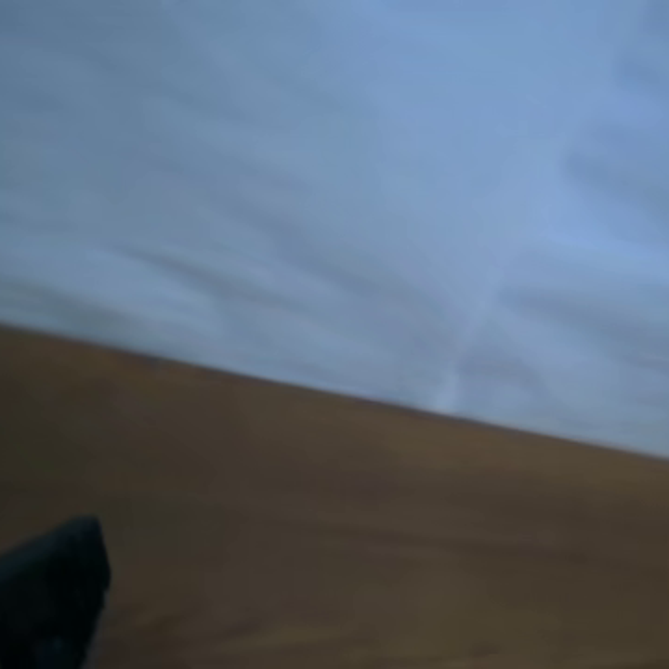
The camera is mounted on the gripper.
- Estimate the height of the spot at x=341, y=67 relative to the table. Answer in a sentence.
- Measured up from the table, the spot at x=341, y=67 is at 31.9 centimetres.
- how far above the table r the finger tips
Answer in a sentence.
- To bring its tips level with the table, the hand must descend 33.2 centimetres.
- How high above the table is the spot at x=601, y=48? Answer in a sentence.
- Measured up from the table, the spot at x=601, y=48 is at 39.5 centimetres.
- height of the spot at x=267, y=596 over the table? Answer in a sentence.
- Relative to the table, the height of the spot at x=267, y=596 is 0.0 centimetres.
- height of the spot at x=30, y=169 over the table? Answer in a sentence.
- Measured up from the table, the spot at x=30, y=169 is at 16.7 centimetres.
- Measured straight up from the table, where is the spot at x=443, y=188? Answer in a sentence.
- The spot at x=443, y=188 is 25.0 centimetres above the table.
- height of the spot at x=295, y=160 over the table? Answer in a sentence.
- Relative to the table, the height of the spot at x=295, y=160 is 23.7 centimetres.
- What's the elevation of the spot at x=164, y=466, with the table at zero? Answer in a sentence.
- The spot at x=164, y=466 is 0.0 centimetres above the table.
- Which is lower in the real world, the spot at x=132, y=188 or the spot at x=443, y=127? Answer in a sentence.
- The one that's lower is the spot at x=132, y=188.
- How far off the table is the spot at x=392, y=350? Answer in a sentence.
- The spot at x=392, y=350 is 6.8 centimetres above the table.
